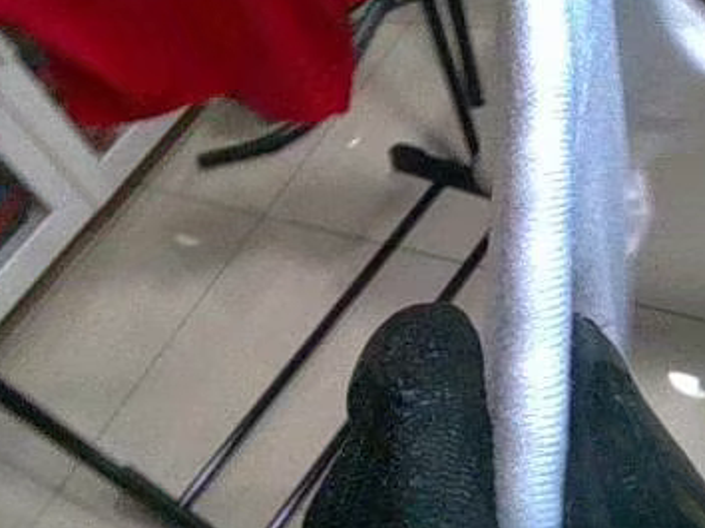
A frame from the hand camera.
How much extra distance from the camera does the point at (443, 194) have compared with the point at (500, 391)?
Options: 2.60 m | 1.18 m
1.18 m
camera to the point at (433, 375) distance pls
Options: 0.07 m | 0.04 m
0.07 m
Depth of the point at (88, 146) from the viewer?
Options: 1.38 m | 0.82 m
1.38 m
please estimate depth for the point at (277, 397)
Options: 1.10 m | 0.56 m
1.10 m
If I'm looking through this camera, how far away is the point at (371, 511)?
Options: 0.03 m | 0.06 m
0.06 m
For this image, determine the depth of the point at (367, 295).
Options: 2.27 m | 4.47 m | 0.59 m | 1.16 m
1.16 m
